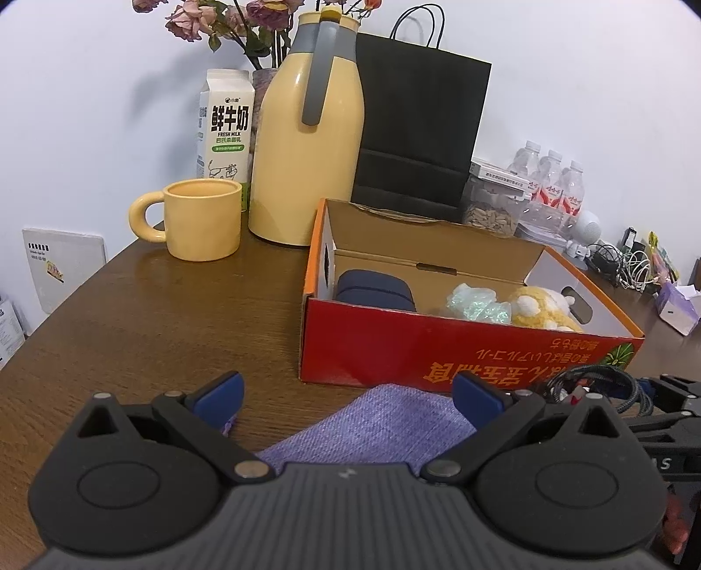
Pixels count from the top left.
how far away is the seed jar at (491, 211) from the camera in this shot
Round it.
The distance between the lens and the seed jar at (491, 211) is 20 in.
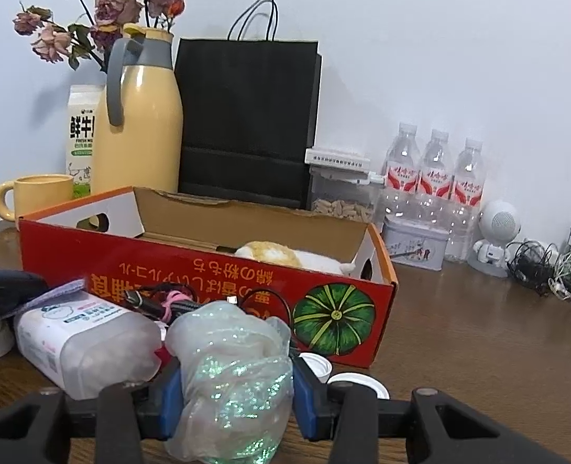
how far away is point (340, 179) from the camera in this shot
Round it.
The distance between the lens and point (340, 179) is 23 in.
